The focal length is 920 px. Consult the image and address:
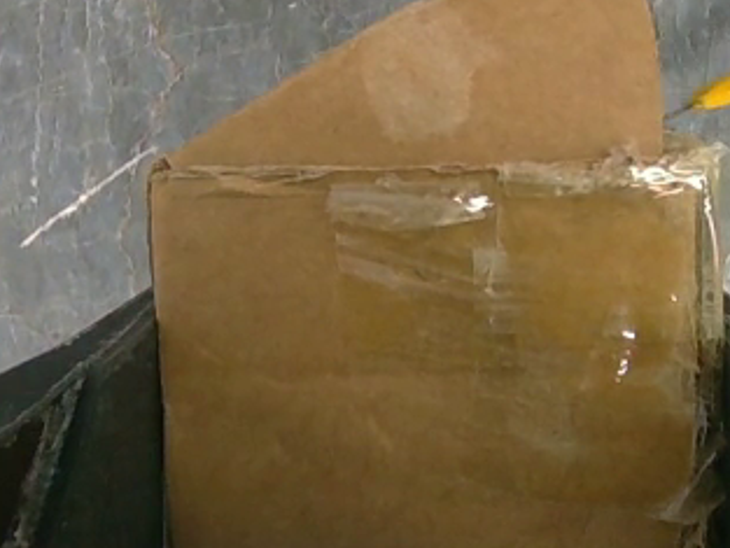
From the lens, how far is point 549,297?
0.351 ft

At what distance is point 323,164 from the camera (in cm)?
11.2

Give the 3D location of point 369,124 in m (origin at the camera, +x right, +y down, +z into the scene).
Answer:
(0.001, -0.018, 0.110)

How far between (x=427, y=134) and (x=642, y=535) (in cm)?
5.4

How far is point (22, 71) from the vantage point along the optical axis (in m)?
0.354

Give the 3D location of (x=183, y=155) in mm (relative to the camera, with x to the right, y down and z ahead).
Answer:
(-23, -15, 116)

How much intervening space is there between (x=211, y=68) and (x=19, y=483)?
0.277 m

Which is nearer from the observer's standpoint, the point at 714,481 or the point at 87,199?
the point at 714,481

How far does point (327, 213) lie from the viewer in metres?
0.110

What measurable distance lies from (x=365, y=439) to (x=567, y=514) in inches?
1.02

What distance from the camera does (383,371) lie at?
0.112m

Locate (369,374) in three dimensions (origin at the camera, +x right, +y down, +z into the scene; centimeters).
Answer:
(0.1, 1.2, 11.3)

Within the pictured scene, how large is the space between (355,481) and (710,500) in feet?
0.140

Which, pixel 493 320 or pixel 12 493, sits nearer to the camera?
pixel 12 493

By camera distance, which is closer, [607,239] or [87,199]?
[607,239]

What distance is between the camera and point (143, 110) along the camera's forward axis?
351mm

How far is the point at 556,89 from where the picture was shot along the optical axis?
0.105 meters

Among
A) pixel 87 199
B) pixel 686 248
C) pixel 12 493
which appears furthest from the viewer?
pixel 87 199

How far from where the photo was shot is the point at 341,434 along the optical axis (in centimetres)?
11.5

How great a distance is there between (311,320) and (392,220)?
16 millimetres

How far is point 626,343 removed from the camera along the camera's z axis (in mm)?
107

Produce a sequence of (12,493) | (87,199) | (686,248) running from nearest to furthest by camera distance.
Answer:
1. (12,493)
2. (686,248)
3. (87,199)

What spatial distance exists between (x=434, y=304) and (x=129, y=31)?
27.1 cm
